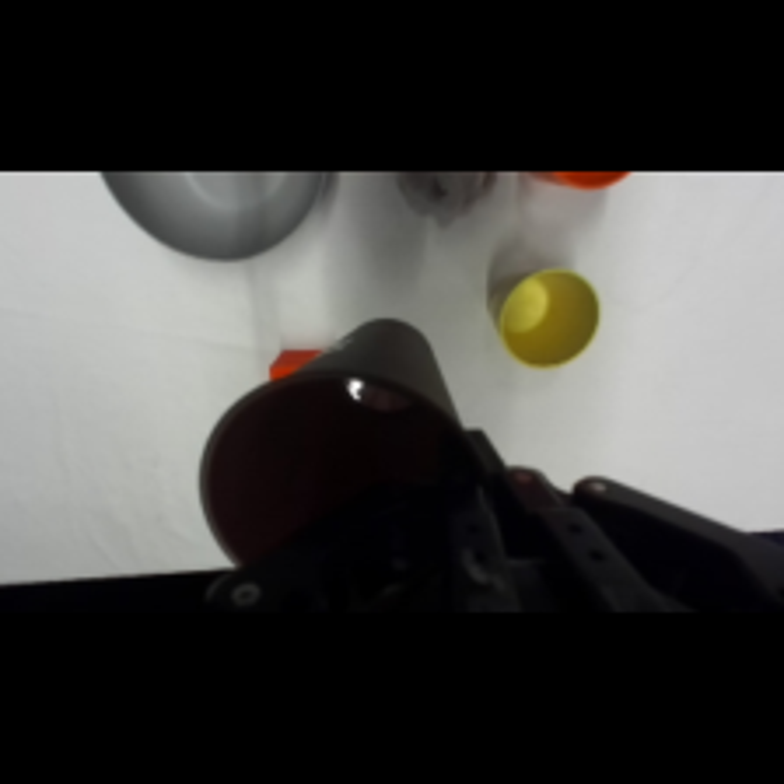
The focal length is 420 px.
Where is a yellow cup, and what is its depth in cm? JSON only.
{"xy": [547, 320], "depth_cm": 40.6}
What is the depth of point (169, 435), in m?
0.455
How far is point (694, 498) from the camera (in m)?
0.491
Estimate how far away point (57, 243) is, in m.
0.389
